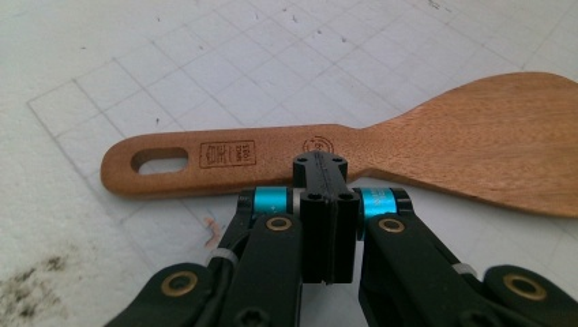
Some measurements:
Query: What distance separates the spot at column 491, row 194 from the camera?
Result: From the viewpoint of this photo, the spot at column 491, row 194 is 11.8 centimetres away.
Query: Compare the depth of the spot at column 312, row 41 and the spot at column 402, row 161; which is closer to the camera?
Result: In this photo, of the spot at column 312, row 41 and the spot at column 402, row 161, the one closer to the camera is the spot at column 402, row 161.
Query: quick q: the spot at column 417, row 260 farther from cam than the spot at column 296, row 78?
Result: no
